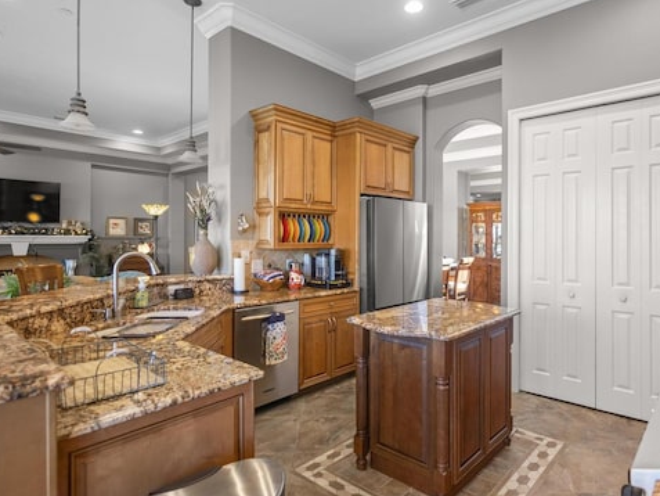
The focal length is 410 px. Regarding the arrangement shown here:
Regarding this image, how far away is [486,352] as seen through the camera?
224 centimetres

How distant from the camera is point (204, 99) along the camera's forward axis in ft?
20.1

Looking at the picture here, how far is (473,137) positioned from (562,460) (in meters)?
5.93

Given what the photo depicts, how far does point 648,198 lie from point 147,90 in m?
6.07

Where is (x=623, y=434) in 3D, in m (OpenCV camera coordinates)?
(2.00, 1.26, 2.67)

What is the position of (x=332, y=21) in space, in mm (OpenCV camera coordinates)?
(34, -2113, 3776)

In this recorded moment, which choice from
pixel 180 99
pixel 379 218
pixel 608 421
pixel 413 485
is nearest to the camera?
pixel 413 485

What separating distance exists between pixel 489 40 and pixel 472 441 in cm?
335

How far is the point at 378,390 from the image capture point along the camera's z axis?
7.47 ft

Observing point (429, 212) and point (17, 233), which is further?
point (17, 233)

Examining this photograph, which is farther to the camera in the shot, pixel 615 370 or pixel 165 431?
pixel 615 370

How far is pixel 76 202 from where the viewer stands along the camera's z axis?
8251mm

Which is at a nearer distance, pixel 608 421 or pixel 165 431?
pixel 165 431

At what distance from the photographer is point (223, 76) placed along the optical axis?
3.83 metres

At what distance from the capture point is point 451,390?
1997mm

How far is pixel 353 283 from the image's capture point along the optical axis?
13.3ft

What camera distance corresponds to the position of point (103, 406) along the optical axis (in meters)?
1.19

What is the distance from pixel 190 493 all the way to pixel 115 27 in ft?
14.4

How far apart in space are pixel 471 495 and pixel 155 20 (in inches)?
177

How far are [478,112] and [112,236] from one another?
767 cm

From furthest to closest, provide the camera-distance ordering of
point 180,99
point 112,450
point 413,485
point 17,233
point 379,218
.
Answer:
1. point 17,233
2. point 180,99
3. point 379,218
4. point 413,485
5. point 112,450

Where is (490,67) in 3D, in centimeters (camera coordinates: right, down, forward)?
(162, -181, 396)

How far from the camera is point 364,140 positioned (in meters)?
4.04
